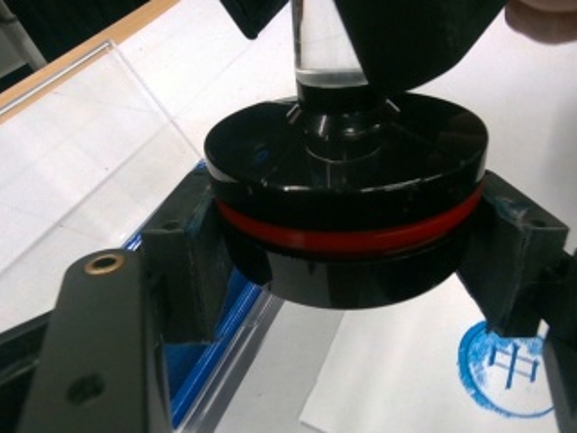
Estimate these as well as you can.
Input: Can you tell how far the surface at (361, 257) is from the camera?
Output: The surface at (361, 257) is at a depth of 0.074 m.
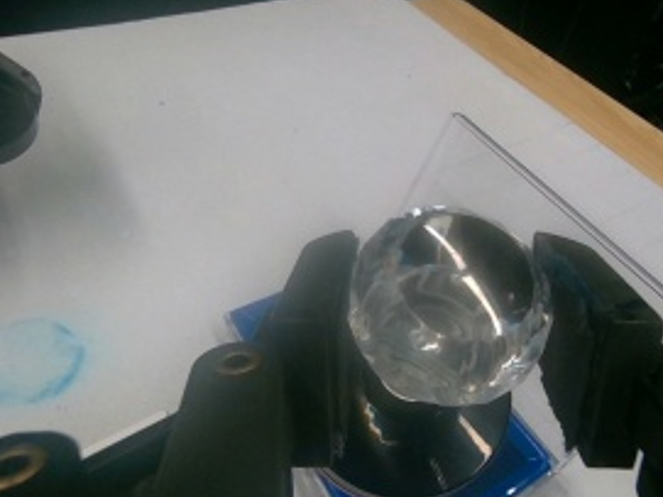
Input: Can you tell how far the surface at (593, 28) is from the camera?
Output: The surface at (593, 28) is at a depth of 1.351 m.
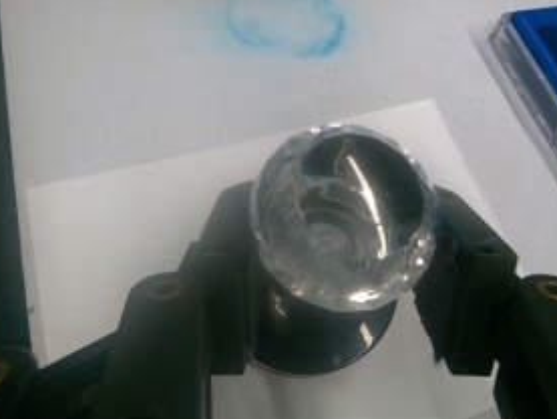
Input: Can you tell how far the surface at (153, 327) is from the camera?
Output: The surface at (153, 327) is at a depth of 0.064 m.
